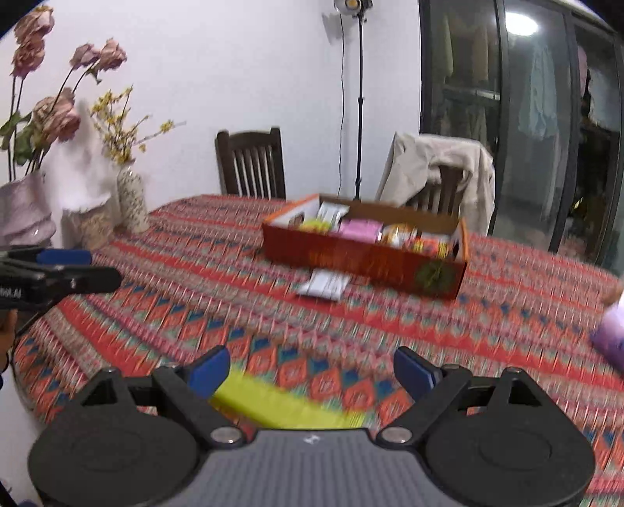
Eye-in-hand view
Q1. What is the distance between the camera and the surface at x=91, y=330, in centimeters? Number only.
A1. 31.3

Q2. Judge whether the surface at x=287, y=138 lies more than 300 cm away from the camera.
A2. No.

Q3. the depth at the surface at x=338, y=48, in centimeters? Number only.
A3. 140.5

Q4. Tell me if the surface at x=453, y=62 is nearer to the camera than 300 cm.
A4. Yes.

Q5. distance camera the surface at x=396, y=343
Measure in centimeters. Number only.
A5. 31.4

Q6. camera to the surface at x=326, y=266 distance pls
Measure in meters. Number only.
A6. 0.445

